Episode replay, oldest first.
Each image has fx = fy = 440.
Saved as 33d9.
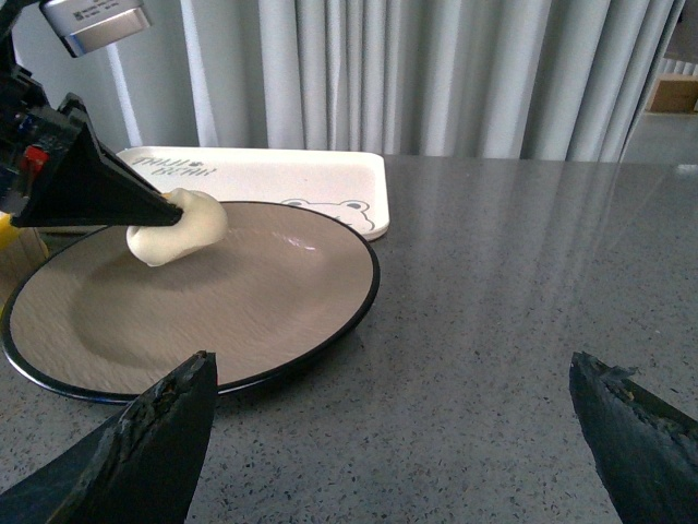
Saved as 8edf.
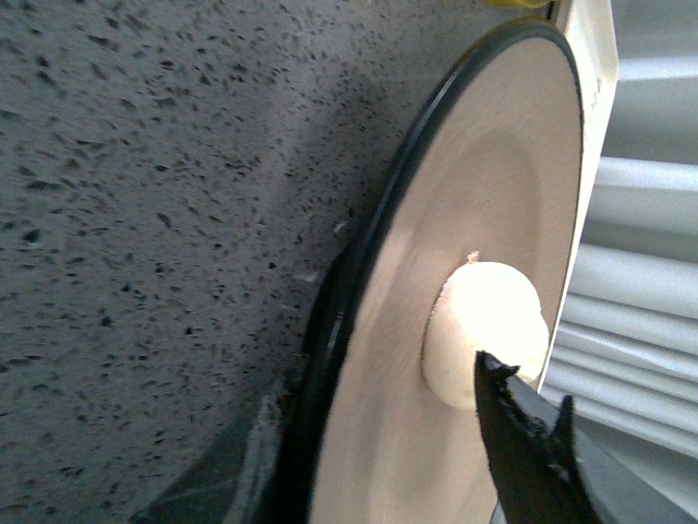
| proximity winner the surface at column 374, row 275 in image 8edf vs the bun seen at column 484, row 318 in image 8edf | The surface at column 374, row 275 in image 8edf. |
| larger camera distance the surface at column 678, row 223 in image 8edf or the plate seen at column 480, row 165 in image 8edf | The surface at column 678, row 223 in image 8edf. |
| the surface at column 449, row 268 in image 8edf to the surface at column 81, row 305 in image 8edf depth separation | 8 centimeters. |
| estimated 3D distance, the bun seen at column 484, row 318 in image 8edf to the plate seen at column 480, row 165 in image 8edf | 5 centimeters. |
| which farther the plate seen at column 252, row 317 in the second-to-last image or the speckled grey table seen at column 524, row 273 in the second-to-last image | The speckled grey table. |
